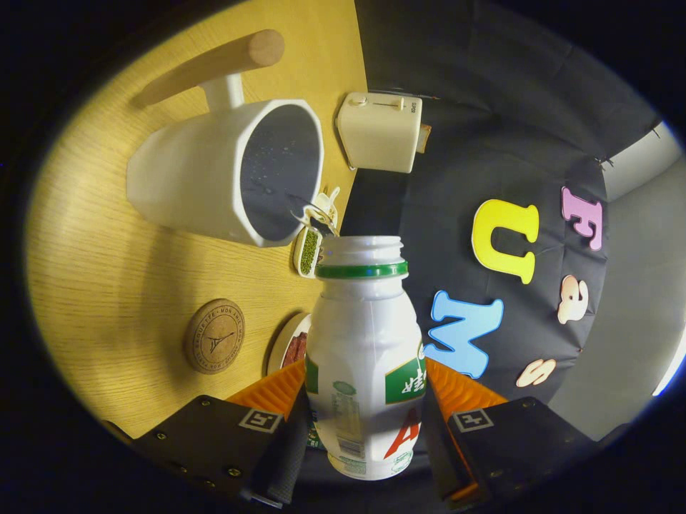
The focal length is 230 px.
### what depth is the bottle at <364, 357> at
Roughly 81 mm

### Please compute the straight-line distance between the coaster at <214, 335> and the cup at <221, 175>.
Roughly 195 mm

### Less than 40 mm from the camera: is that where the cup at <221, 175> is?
No

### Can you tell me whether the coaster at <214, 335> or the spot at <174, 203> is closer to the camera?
The spot at <174, 203>

